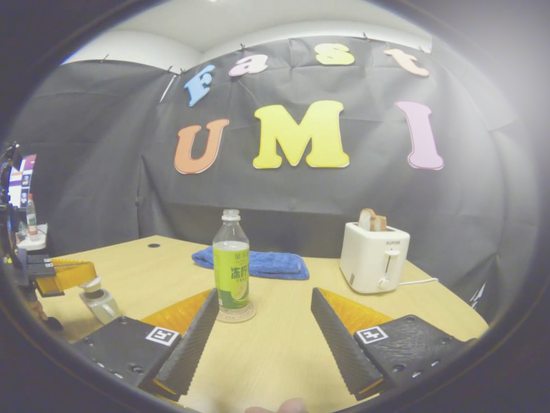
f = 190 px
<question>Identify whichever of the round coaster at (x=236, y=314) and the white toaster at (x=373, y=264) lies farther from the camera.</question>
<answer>The white toaster</answer>
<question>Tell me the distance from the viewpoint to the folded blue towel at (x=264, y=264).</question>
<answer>Around 50.4 centimeters</answer>
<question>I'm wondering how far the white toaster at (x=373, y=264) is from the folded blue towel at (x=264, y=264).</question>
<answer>Around 29.8 centimeters</answer>
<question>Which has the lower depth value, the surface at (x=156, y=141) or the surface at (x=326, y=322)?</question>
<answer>The surface at (x=326, y=322)</answer>
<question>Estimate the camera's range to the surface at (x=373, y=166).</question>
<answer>Around 52.9 centimeters</answer>
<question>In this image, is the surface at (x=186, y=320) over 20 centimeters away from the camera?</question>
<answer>No</answer>
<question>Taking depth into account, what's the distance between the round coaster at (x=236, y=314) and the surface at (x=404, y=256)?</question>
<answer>Around 36.9 centimeters</answer>
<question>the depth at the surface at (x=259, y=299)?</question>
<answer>Around 35.0 centimeters</answer>
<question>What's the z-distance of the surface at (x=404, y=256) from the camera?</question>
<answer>Around 31.6 centimeters</answer>
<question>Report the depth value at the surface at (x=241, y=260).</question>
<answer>Around 27.2 centimeters</answer>
